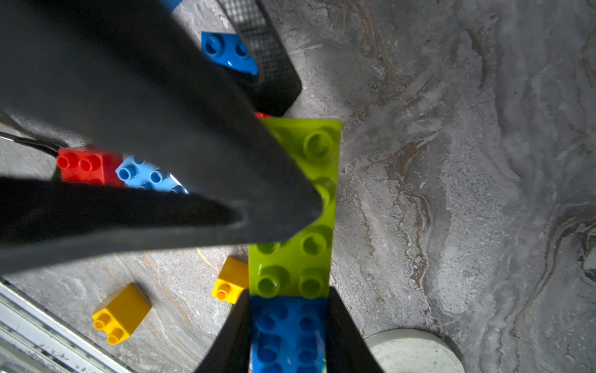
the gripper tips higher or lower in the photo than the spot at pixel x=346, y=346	higher
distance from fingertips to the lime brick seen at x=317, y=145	0.07 m
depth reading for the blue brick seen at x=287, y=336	0.08 m
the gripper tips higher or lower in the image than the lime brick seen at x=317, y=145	lower
